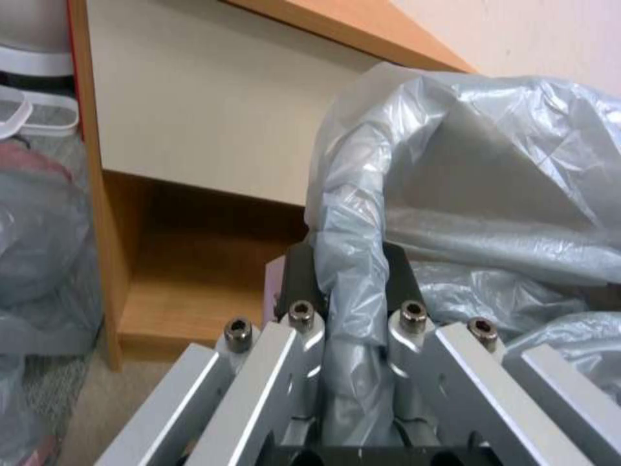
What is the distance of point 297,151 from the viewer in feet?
1.117

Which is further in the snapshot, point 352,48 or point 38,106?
point 38,106

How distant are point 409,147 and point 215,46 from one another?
0.207 meters

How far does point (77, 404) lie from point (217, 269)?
23.8 centimetres

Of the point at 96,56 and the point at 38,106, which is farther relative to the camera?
the point at 38,106

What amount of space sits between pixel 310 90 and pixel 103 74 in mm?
181

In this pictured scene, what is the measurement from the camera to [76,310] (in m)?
0.493

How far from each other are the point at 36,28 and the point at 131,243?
0.593m

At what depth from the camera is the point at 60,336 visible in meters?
0.421

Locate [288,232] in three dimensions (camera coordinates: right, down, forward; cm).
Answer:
(-5.0, 0.0, 69.9)

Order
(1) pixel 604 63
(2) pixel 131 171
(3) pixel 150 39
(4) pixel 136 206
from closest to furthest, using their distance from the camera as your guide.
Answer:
(3) pixel 150 39, (2) pixel 131 171, (4) pixel 136 206, (1) pixel 604 63

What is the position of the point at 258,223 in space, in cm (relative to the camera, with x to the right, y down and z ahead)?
(-11.3, -1.4, 68.3)

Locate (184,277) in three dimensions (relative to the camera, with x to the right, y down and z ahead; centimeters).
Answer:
(-21.2, 5.6, 53.2)

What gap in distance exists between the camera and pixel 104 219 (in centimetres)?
34.3

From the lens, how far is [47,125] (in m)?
0.742

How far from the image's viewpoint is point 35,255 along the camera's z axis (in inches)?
17.43

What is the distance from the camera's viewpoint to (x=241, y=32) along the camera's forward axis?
0.272 metres

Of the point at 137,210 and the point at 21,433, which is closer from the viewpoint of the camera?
the point at 21,433

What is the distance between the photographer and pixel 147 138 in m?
0.305

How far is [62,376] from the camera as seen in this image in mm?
447

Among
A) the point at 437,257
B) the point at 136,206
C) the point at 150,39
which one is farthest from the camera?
the point at 136,206

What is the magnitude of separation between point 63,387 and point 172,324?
0.154m

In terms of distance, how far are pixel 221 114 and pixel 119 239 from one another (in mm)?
209
